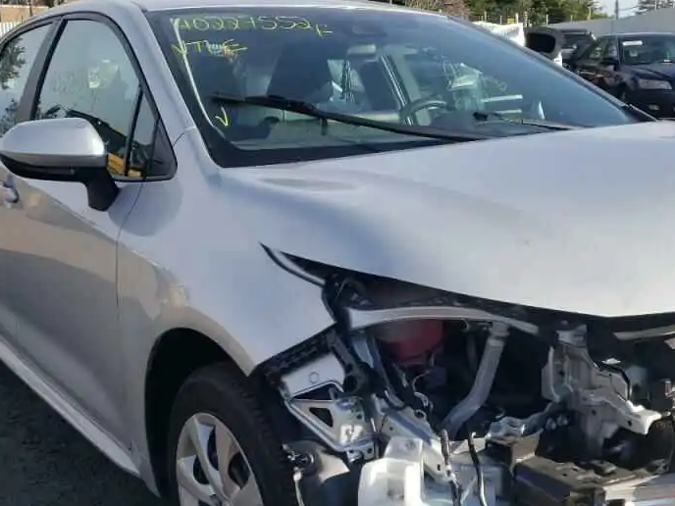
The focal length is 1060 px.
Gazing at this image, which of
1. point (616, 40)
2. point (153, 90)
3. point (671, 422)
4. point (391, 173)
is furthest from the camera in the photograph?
point (616, 40)

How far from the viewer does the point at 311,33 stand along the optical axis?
12.6ft

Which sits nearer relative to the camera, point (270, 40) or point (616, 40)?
point (270, 40)

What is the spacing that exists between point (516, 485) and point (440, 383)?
42 centimetres

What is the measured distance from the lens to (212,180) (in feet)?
9.99

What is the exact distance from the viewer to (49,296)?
4039 mm

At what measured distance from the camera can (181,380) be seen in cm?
325

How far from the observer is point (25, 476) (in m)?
4.34

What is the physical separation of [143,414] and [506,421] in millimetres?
1323

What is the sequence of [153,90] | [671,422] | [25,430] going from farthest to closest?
1. [25,430]
2. [153,90]
3. [671,422]

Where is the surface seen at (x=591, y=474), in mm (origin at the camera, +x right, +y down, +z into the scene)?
(570, 498, 2331)

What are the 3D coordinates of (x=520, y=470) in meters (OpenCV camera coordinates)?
(0.41, 0.49, 2.34)

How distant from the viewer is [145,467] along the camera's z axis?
341 centimetres

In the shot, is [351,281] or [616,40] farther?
[616,40]

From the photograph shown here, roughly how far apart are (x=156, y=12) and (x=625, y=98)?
1483cm

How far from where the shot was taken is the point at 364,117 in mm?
3499

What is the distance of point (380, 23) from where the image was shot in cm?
410

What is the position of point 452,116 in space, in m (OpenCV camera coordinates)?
(0.39, -0.46, 3.58)

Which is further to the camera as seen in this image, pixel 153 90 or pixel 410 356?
pixel 153 90

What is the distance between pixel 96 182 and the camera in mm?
3410

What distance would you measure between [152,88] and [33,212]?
2.96ft

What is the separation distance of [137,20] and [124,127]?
1.34 feet

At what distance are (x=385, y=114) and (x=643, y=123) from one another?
977mm
